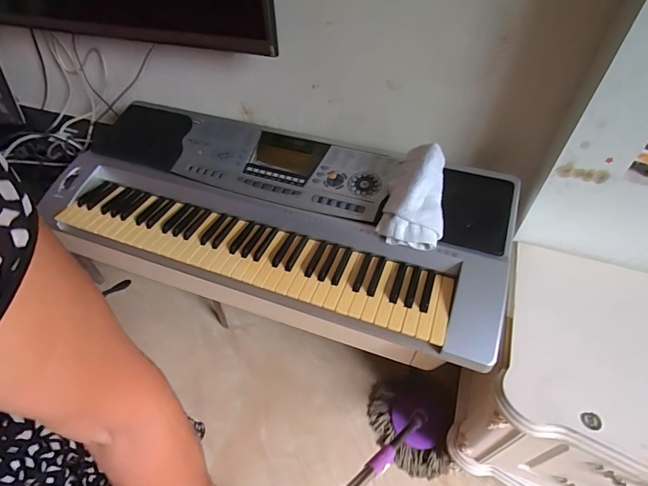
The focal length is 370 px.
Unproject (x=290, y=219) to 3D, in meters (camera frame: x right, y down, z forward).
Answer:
(-0.068, -0.048, 0.748)

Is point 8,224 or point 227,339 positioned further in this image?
point 227,339

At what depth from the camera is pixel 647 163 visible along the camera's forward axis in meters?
0.647

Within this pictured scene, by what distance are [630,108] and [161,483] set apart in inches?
31.47

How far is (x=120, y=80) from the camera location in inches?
39.82

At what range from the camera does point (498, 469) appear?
86.2 centimetres

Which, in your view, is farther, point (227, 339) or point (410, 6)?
point (227, 339)

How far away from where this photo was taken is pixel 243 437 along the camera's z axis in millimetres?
1079

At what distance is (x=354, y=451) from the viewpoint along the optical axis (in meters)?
1.035

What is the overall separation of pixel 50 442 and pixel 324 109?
32.68 inches

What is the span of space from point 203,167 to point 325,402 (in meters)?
0.780

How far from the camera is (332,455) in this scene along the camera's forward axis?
1033 mm

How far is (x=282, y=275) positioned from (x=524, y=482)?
744mm

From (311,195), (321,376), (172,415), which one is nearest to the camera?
(172,415)

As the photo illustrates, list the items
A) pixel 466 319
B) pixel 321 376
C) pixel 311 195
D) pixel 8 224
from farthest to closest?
pixel 321 376
pixel 311 195
pixel 466 319
pixel 8 224

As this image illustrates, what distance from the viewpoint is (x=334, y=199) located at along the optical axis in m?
0.752

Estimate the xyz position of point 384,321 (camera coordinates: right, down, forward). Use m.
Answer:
(0.101, 0.132, 0.615)

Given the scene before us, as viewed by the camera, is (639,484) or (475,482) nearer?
(639,484)

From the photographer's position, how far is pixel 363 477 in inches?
28.40

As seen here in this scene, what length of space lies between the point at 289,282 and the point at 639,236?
69.1 cm

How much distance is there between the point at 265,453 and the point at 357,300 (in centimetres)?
67.9

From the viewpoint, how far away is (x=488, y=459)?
2.811ft

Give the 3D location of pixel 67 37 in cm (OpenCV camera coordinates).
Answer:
(-66.3, -53.2, 95.1)
